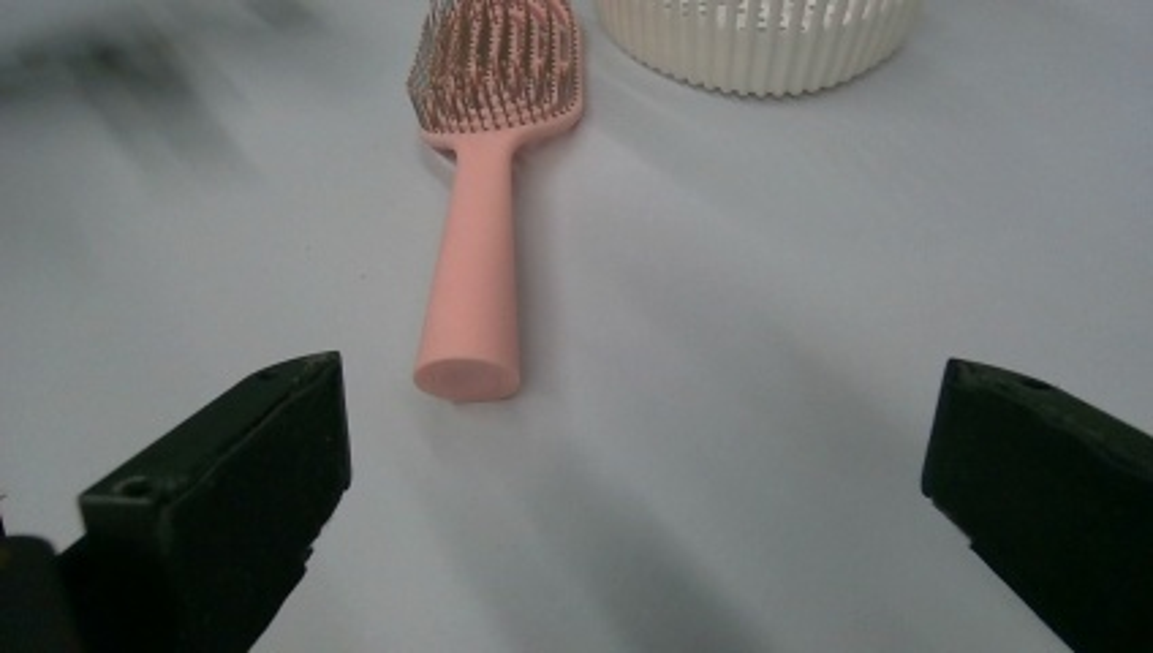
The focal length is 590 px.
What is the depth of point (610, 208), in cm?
22.5
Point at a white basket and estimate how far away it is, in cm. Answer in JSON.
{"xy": [738, 47], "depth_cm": 22.9}
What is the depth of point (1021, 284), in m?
0.187
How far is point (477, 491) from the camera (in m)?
0.170
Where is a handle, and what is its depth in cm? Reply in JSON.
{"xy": [469, 349], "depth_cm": 16.2}
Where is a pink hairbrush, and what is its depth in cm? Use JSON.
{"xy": [493, 80], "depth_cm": 25.2}
